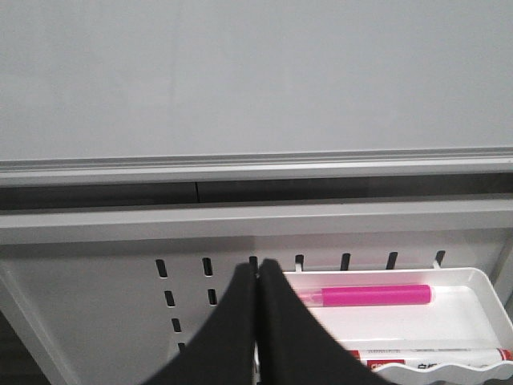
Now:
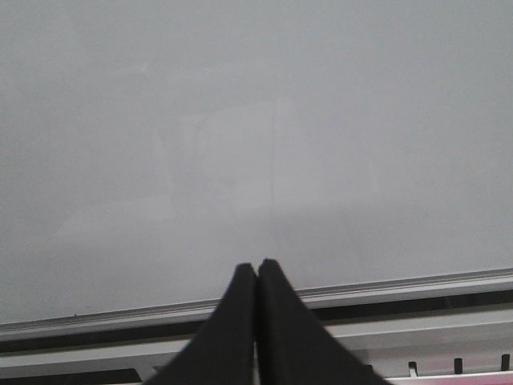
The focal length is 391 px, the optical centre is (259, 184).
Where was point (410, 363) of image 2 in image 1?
[298, 257]
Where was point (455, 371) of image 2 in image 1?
[341, 267]
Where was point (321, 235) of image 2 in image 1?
[217, 78]
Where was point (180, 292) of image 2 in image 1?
[19, 139]
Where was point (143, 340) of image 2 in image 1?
out of view
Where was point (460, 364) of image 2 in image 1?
[348, 259]
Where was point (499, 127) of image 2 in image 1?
out of view
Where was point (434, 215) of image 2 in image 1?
[356, 68]
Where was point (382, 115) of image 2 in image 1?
out of view
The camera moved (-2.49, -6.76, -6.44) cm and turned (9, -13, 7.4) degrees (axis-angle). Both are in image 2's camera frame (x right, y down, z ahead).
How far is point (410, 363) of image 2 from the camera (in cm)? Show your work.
Match in image 1: (298, 257)
Lens distortion: small
With the camera's turn undone = (298, 257) rotated by (-9, 13, -7.4) degrees = (410, 317)
Disparity in y = 317 - 363 = -46 px
Pixels from centre = 317 - 184 = 133 px
Depth = (focal length * move down - pixels from centre * move ahead) / disparity = (391 * (-6.76) - 133 * (-6.44)) / (-46) = (-2643.16 - (-856.52)) / (-46) = -1786.64 / (-46) = 38.8 cm
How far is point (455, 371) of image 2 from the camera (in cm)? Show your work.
Match in image 1: (341, 267)
Lens distortion: small
With the camera's turn undone = (341, 267) rotated by (-9, 13, -7.4) degrees = (463, 325)
Disparity in y = 325 - 371 = -46 px
Pixels from centre = 325 - 184 = 141 px
Depth = (focal length * move down - pixels from centre * move ahead) / disparity = (391 * (-6.76) - 141 * (-6.44)) / (-46) = (-2643.16 - (-908.04)) / (-46) = -1735.12 / (-46) = 37.7 cm
